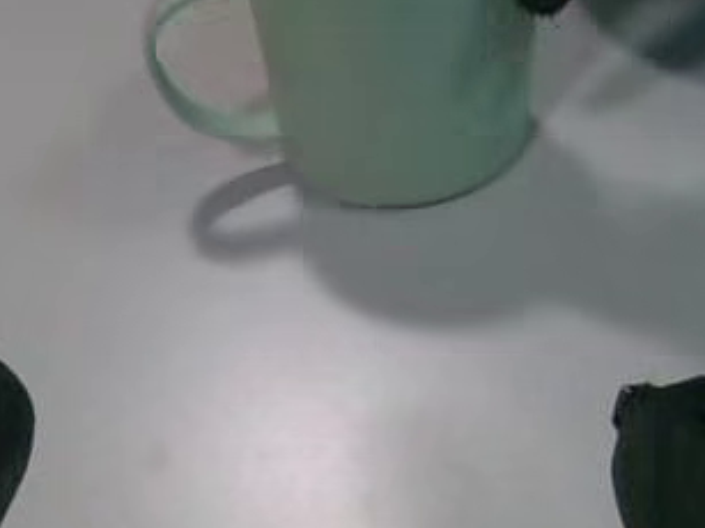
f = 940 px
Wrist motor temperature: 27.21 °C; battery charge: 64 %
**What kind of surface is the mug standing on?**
It is standing on a smooth, plain, light-coloured surface.

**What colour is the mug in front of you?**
Pale green

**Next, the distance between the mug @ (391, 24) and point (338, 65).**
1.9 centimetres.

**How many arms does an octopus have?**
An octopus has eight arms.

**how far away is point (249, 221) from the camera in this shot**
29.8 centimetres.

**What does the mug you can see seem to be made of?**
It seems to be made of a smooth, hard material, perhaps ceramic.

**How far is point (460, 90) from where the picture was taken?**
25.7 centimetres.

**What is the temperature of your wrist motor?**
My wrist motor is at 27.21 °C.

